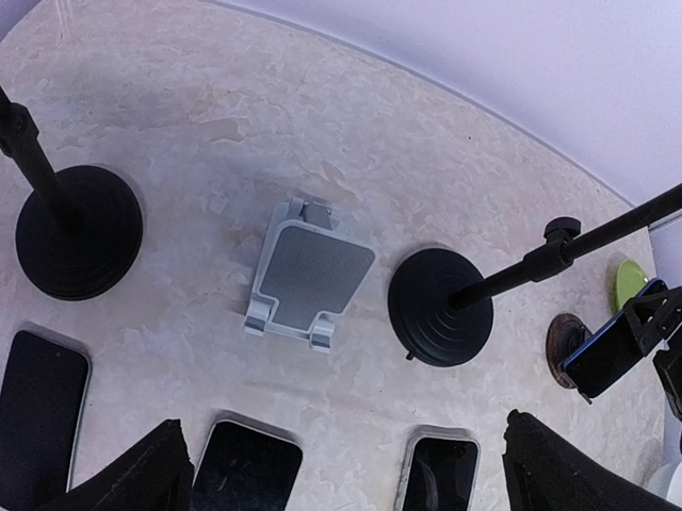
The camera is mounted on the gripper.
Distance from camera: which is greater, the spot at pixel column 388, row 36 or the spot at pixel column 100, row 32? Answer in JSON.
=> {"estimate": "spot at pixel column 388, row 36"}
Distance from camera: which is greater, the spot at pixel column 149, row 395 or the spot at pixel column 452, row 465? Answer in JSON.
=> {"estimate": "spot at pixel column 452, row 465"}
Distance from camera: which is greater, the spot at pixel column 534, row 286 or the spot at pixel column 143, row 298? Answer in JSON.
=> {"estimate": "spot at pixel column 534, row 286"}
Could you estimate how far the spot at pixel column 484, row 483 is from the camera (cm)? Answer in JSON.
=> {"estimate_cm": 30.1}
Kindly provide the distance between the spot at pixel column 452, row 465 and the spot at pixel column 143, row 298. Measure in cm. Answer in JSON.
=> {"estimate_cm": 29.2}
